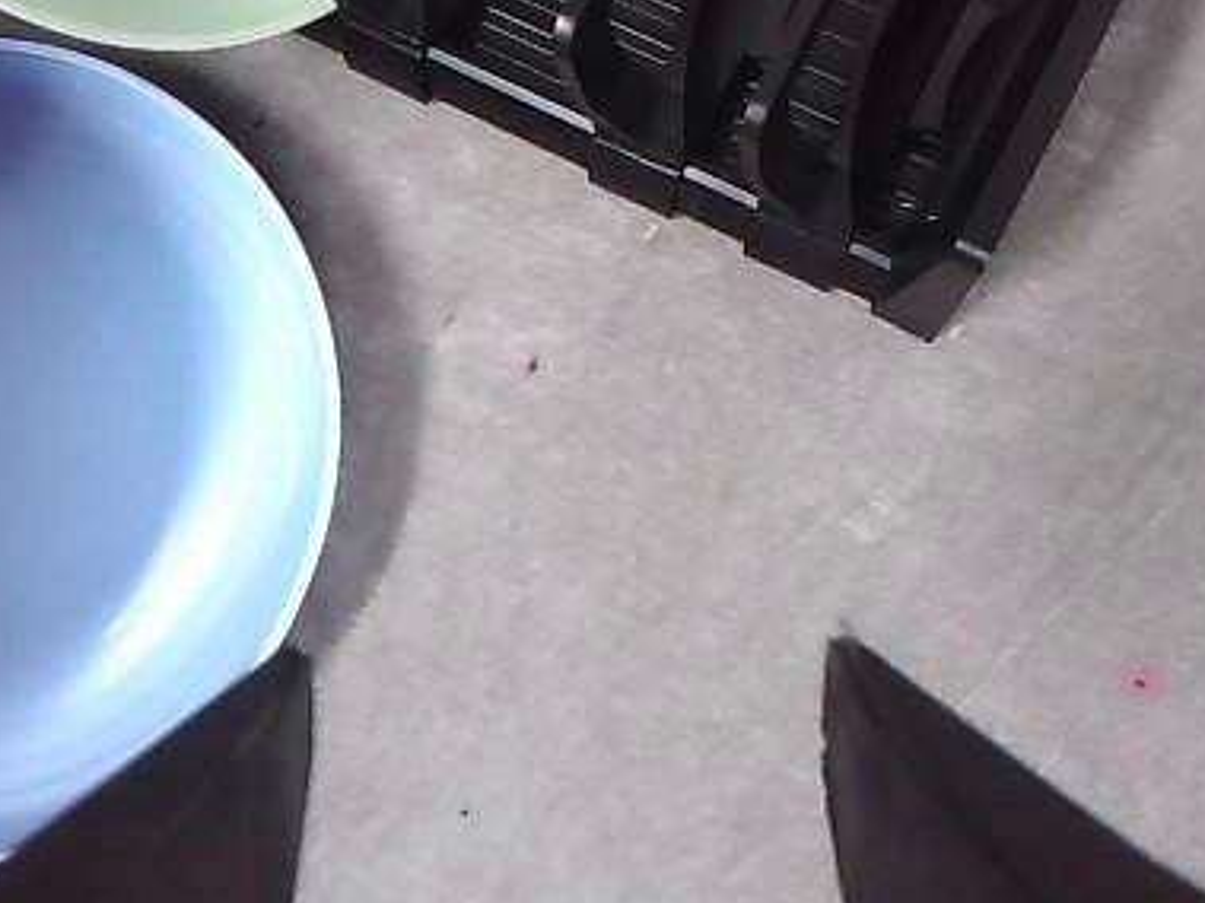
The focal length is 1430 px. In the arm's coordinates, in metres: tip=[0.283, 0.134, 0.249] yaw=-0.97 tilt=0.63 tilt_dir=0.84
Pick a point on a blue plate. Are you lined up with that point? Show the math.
Blue plate: pixel (84, 290)
Where the gripper would land, going straight down: (712, 701)
Offset right in the picture: about -0.158 m
Offset up in the picture: about 0.100 m
Picture right, in the arm's axes = (cos(yaw), sin(yaw)) = (cos(-0.97), sin(-0.97)) = (0.565, -0.825)
Picture up, in the arm's axes = (-sin(yaw), cos(yaw)) = (0.825, 0.565)
Move = offset right * picture right + offset up * picture up = -0.158 * (0.565, -0.825) + 0.100 * (0.825, 0.565) = (-0.007, 0.187) m
New position = tip + move = (0.283, 0.134) + (-0.007, 0.187) = (0.276, 0.321) m
Length of the move = sqrt((-0.007)^2 + 0.187^2) = 0.187 m
Lined up (within 0.02 m)? 0.187 >= 0.02, so no
